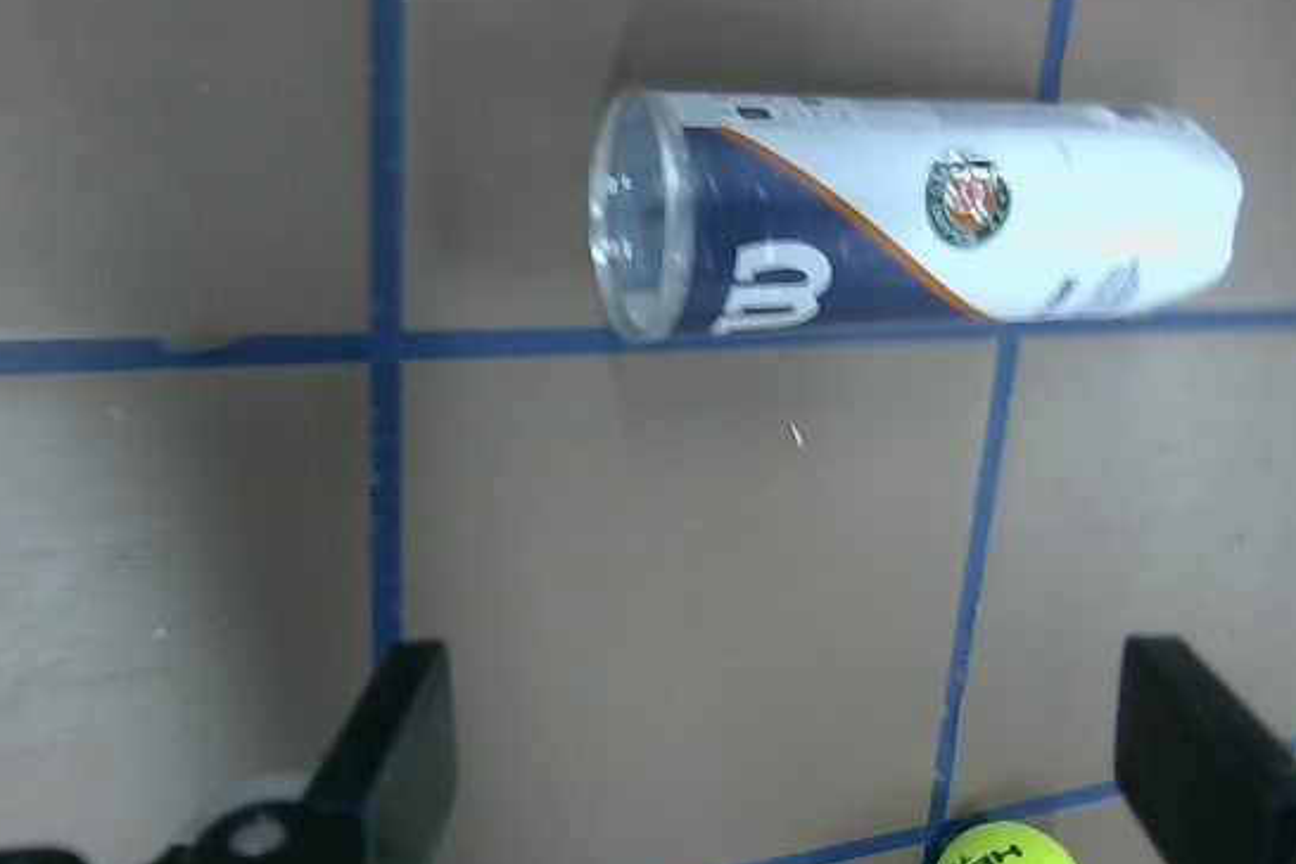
The longest visible dimension of the can is 21.7 cm.
To fit around the can, the fingers should spread 6.6 cm.
